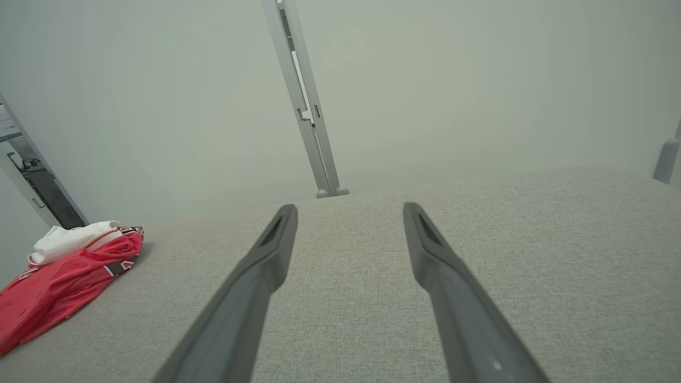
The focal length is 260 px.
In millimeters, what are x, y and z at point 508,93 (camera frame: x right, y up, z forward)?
(422, 244, 649)

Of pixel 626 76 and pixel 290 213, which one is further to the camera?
pixel 626 76

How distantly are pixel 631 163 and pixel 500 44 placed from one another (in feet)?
1.659

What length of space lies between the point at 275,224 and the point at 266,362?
0.199 metres

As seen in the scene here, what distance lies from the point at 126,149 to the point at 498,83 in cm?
113.2

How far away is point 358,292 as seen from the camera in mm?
274

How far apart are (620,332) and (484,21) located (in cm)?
64.9

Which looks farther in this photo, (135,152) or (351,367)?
(135,152)

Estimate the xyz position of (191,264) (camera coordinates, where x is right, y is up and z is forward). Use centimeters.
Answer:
(-22.3, -10.9, 38.9)

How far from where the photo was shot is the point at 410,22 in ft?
1.997

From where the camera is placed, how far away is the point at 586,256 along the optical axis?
0.830 ft

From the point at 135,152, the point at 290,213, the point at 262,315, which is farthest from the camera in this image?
the point at 135,152

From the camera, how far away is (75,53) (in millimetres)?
732

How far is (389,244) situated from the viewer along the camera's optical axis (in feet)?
1.077

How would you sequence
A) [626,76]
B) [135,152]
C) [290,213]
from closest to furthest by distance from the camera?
1. [290,213]
2. [626,76]
3. [135,152]

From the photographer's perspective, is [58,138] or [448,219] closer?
[448,219]

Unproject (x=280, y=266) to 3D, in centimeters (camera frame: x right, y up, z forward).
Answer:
(-1.9, -2.4, 8.5)

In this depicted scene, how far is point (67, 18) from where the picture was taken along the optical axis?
0.690m

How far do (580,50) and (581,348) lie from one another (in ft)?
2.334

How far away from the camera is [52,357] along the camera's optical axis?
29.1 cm

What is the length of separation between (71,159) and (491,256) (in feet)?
4.256

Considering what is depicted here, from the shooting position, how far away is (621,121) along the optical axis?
641 millimetres

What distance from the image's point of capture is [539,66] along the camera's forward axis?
2.012 feet
